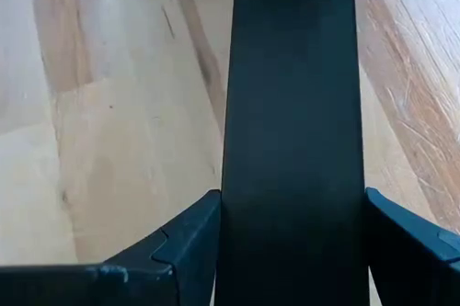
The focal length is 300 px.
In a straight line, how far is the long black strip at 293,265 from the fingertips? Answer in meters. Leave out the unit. 0.025
